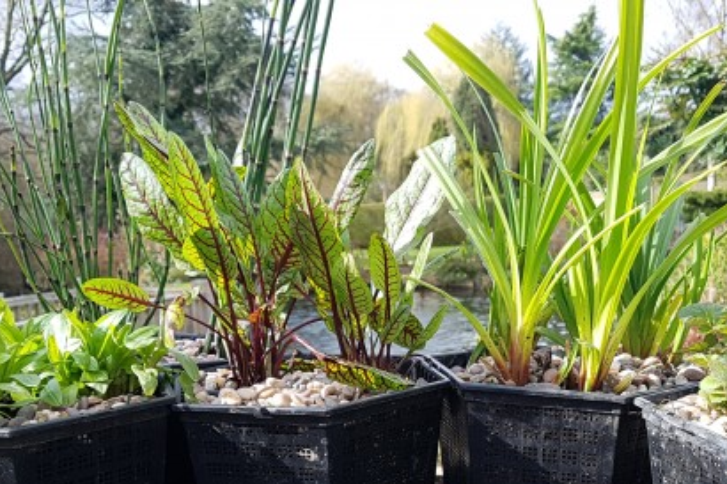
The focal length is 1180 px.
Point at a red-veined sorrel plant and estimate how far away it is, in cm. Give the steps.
Location: (277, 256)
Edges: (125, 192), (437, 320)
Size in the image = √((437 - 125)² + (320 - 192)²) = 337 px
Physical size ≈ 18.5 cm
Distance from the camera = focal length · physical size / size in the image = 1180 · 18.5 / 337 = 64.8 cm
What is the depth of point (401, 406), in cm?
62.1
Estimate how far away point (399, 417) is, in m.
0.62
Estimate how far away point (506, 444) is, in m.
0.64
